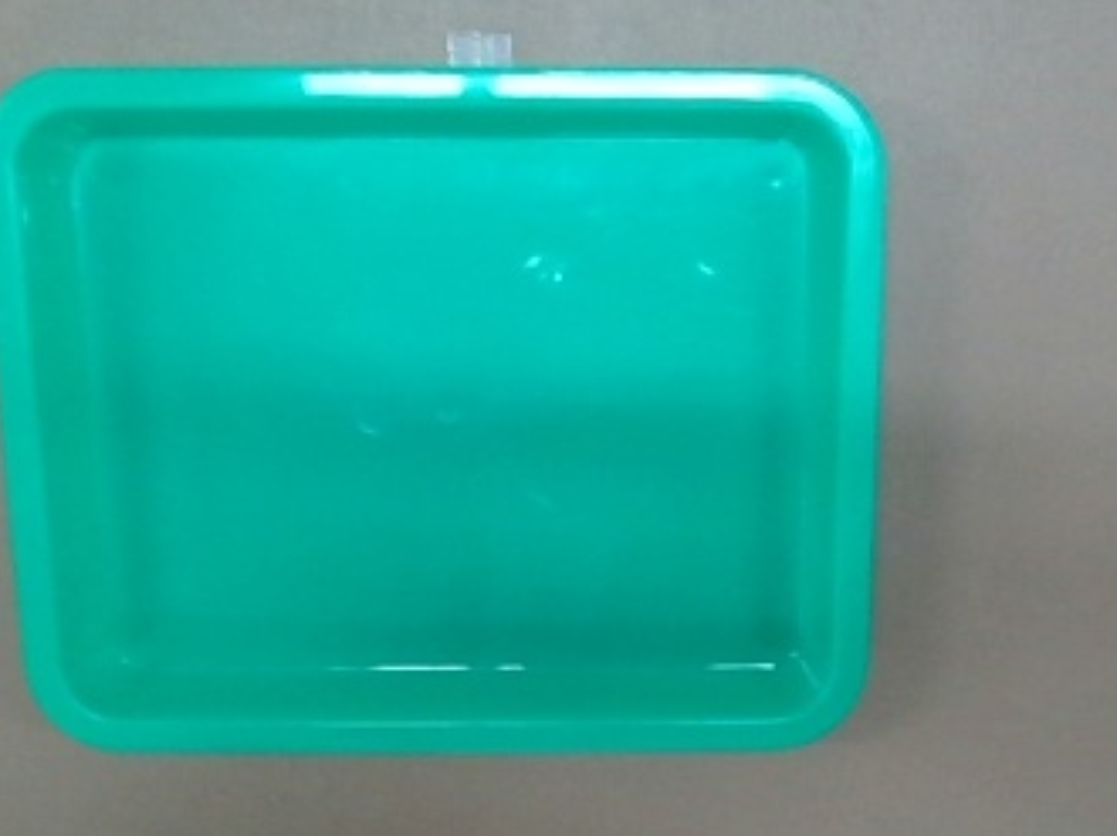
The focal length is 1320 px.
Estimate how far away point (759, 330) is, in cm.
52.2
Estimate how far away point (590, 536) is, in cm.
53.7
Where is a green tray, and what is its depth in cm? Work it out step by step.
Position in the image: (445, 394)
Edges: (1, 409), (878, 409)
Size in the image = 878 - 1 = 877 px
Real size ≈ 33.3 cm
Distance from the camera = focal length · real size / size in the image = 1320 · 33.3 / 877 = 50.1 cm
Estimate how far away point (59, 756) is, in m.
0.552
